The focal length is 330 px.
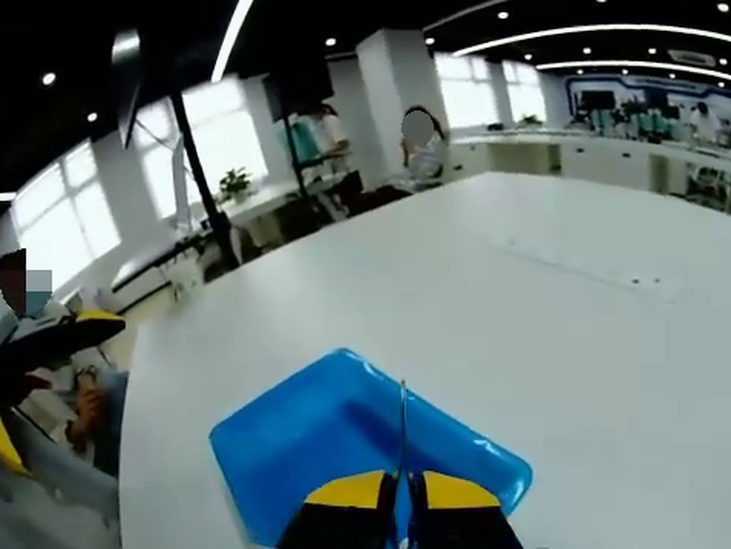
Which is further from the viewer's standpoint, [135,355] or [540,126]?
[540,126]

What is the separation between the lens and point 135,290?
138.19 inches

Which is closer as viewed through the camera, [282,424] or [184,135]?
[282,424]

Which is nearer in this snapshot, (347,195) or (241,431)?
(241,431)

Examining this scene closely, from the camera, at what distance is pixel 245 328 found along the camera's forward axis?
1.410ft

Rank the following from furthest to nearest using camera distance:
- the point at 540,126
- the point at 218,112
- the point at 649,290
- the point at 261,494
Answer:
the point at 540,126, the point at 218,112, the point at 649,290, the point at 261,494

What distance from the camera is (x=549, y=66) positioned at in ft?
16.089

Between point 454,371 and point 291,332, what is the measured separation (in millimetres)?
212

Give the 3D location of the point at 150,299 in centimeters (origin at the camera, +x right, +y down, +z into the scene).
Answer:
(-282.8, 22.7, 357.8)

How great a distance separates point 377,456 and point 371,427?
2.6 cm

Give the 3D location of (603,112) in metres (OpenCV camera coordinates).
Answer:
(3.537, -2.711, 3.583)

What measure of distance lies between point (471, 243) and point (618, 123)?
210.54 inches

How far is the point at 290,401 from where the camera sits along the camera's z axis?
0.218 metres

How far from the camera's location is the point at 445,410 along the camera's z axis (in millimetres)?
223

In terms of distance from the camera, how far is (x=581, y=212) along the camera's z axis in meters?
0.541

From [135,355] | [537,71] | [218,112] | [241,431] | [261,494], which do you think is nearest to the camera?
[261,494]

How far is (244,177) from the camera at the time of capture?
291.7 centimetres

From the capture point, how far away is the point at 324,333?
1.202 ft

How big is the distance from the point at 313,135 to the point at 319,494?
75.36 inches

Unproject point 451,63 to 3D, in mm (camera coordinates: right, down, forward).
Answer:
(1303, -3614, 4491)

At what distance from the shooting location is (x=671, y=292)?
25.4 centimetres

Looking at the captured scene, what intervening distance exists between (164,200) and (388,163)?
2.949 meters

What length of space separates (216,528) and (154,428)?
0.172 metres
